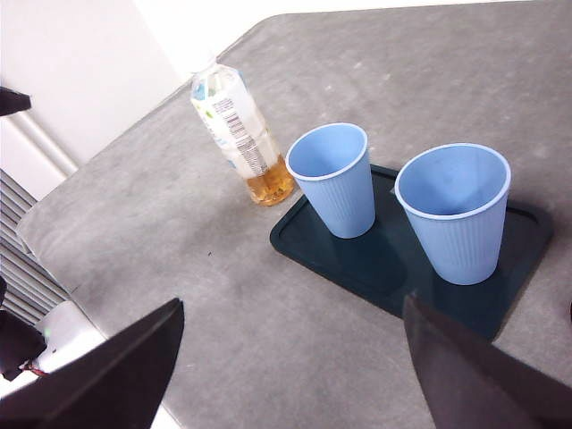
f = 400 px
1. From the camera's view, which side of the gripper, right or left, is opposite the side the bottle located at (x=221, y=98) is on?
Right
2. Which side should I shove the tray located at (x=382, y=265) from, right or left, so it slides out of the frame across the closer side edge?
Left
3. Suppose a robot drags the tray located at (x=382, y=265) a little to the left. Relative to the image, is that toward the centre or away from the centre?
Toward the centre
